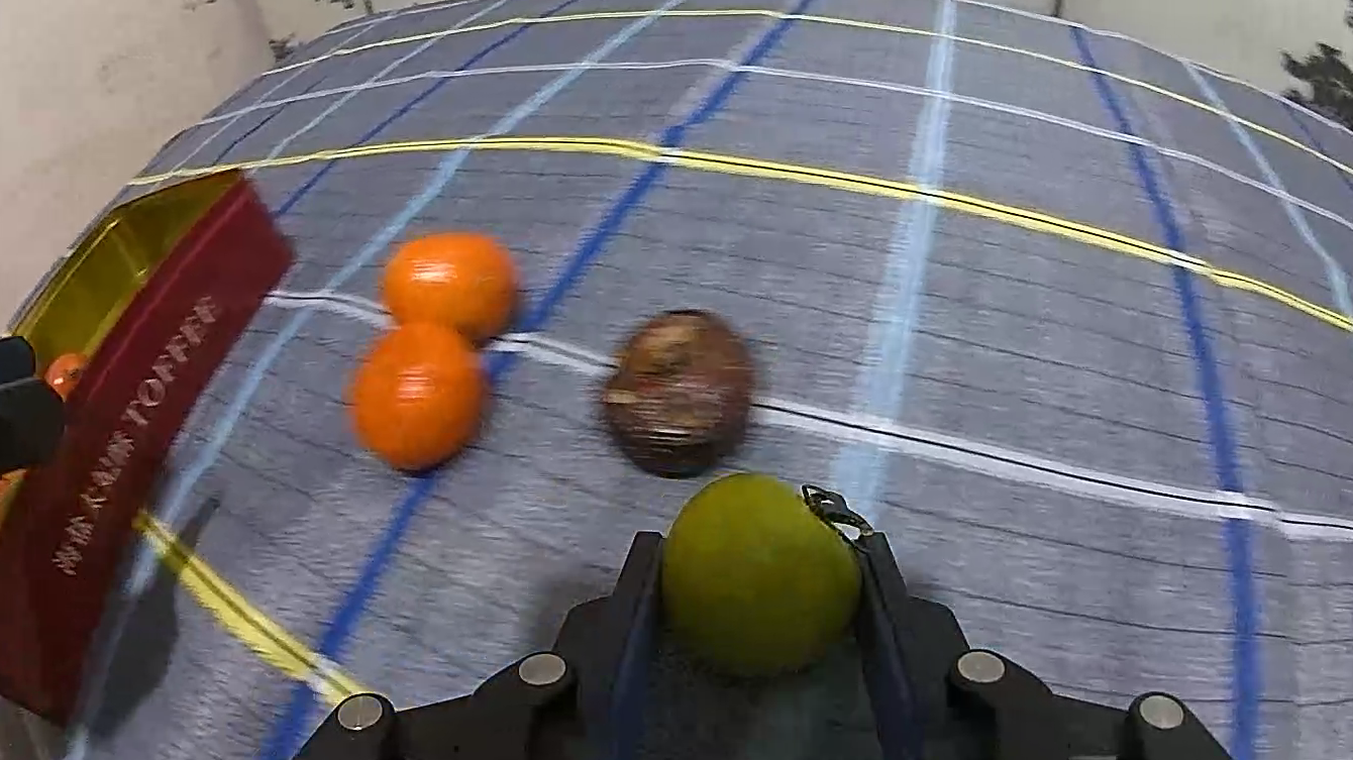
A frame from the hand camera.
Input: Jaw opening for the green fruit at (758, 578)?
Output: approx. 3.4 centimeters
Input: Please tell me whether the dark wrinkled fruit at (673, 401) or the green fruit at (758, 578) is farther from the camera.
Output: the dark wrinkled fruit
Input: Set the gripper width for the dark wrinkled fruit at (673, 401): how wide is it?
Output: approx. 3.7 centimeters
